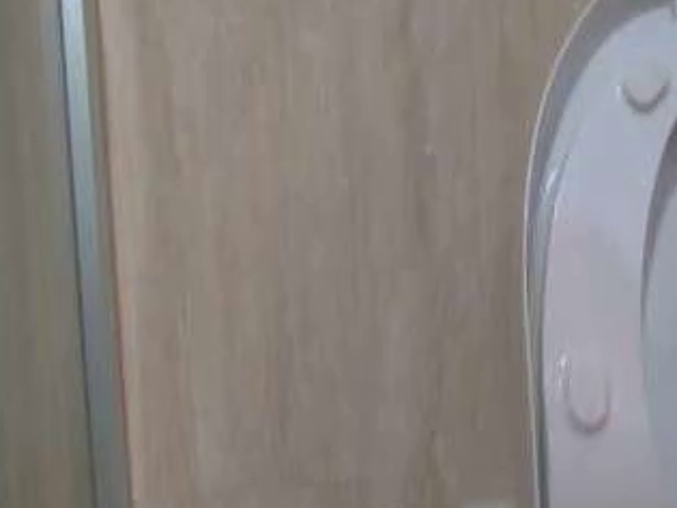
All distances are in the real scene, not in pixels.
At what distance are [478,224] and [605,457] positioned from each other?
0.383 metres

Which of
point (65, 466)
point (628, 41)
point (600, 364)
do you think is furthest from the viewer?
point (65, 466)

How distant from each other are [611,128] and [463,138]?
0.968ft

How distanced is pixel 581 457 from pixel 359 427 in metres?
0.378

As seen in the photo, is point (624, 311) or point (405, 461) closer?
point (624, 311)

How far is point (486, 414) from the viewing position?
84.1 centimetres

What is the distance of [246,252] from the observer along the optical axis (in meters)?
0.851

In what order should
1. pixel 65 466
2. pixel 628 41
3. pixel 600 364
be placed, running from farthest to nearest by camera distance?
pixel 65 466 → pixel 628 41 → pixel 600 364

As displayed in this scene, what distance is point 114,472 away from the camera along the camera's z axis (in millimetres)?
832

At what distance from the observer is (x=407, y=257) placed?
84.6 cm

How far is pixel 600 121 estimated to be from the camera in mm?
570

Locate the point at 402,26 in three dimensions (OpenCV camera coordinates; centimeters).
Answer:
(7.7, -20.2, 85.3)

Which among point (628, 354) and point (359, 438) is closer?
point (628, 354)

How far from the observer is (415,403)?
2.755 ft

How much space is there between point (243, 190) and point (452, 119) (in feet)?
0.845

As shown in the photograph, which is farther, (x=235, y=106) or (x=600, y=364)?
(x=235, y=106)

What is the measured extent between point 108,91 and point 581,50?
0.543 metres

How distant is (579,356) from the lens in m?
0.513

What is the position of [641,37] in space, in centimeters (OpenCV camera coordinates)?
(26.4, -14.2, 59.7)

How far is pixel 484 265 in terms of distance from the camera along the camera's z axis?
33.38 inches

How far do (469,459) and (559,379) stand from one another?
350 millimetres

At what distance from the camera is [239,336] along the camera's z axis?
0.846m

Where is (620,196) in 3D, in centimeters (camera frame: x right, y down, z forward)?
(22.7, -3.5, 54.9)
